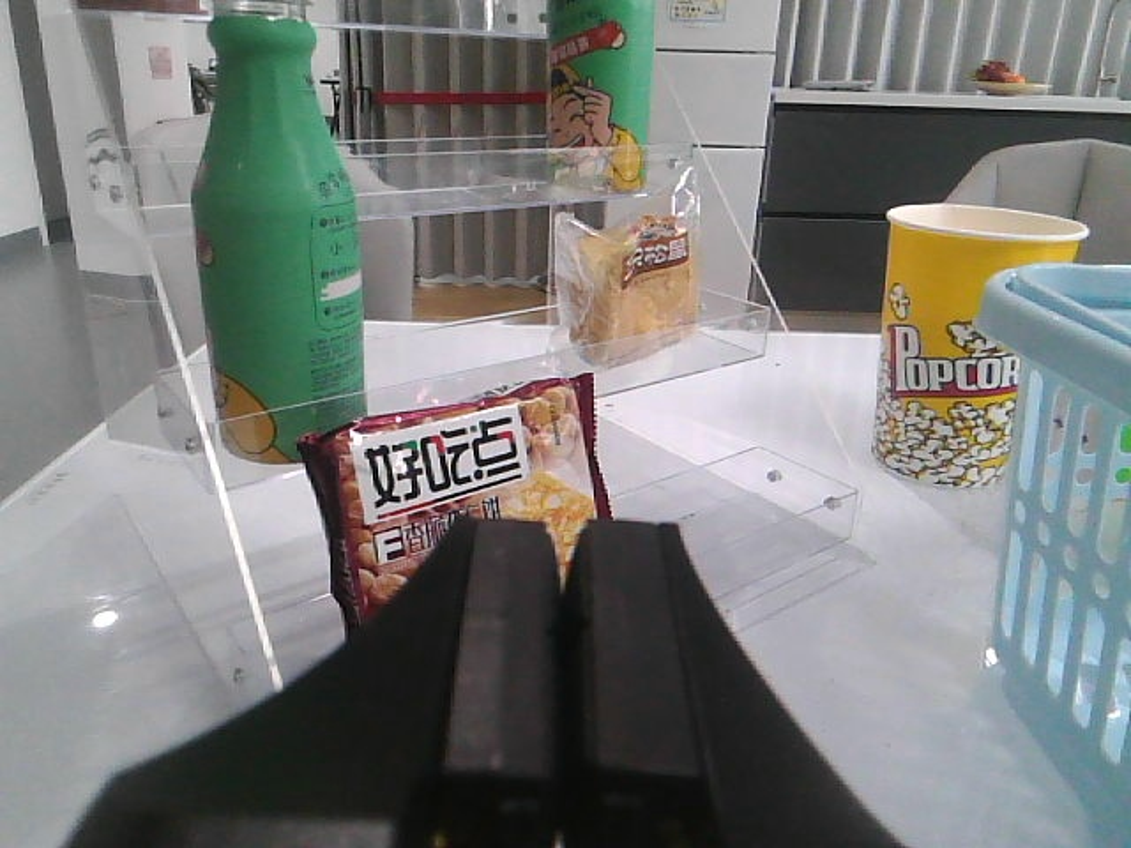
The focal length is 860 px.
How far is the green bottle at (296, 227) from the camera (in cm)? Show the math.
Real size ≈ 6.3 cm
Edge pixels: (195, 236), (357, 223)
Apparent size = sqrt((357 - 195)^2 + (236 - 223)^2) = 163 px
Distance from the camera = focal length * real size / apparent size = 860 * 6.3 / 163 = 33.2 cm
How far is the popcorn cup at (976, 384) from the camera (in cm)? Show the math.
Real size ≈ 19.4 cm
Edge pixels: (969, 486), (989, 207)
Apparent size = sqrt((989 - 969)^2 + (486 - 207)^2) = 280 px
Distance from the camera = focal length * real size / apparent size = 860 * 19.4 / 280 = 59.6 cm
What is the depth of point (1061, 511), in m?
0.343
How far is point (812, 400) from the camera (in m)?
0.750
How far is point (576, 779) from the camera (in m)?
0.071
